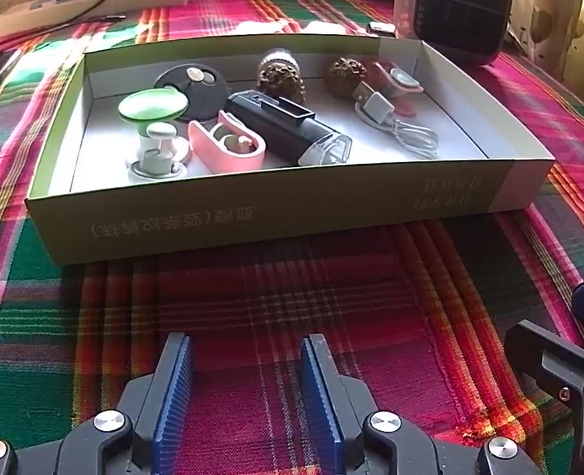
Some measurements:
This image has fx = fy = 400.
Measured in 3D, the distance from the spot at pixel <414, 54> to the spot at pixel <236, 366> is 25.7 cm.
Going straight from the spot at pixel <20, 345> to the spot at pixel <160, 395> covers 7.5 cm.
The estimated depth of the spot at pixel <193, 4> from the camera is 40.6 cm.
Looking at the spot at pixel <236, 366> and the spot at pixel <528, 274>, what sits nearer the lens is the spot at pixel <236, 366>.
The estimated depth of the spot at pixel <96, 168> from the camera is 18.0 cm.
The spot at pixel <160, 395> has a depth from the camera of 8.4 cm.
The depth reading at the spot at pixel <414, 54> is 26.9 cm.
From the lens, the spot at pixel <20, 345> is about 11.6 cm away.
